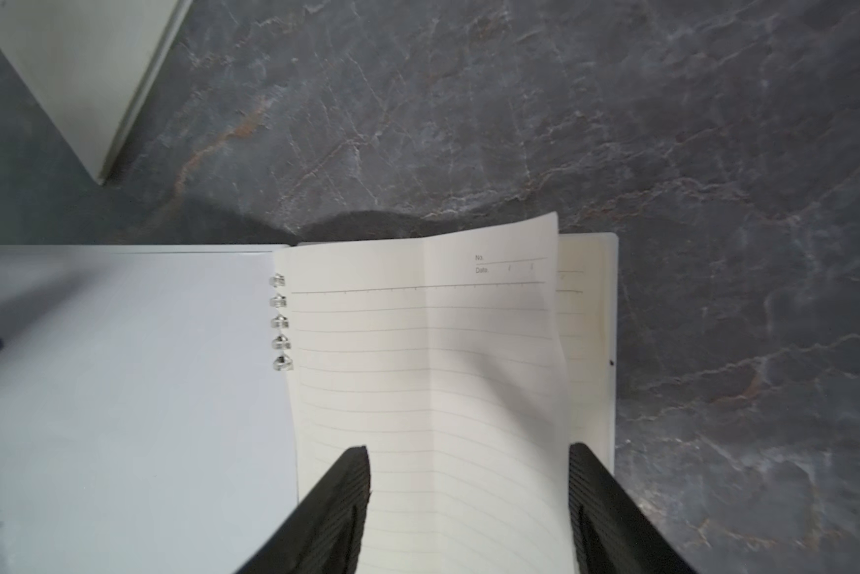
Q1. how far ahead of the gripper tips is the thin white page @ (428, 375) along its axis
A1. Approx. 2.1 in.

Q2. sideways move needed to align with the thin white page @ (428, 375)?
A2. About 0.7 in to the left.

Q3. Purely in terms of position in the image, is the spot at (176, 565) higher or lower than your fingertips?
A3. The spot at (176, 565) is lower in the image.

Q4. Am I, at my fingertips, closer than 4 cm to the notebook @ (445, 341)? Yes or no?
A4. no

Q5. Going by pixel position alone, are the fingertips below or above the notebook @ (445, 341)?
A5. In the camera image, the fingertips are below the notebook @ (445, 341).

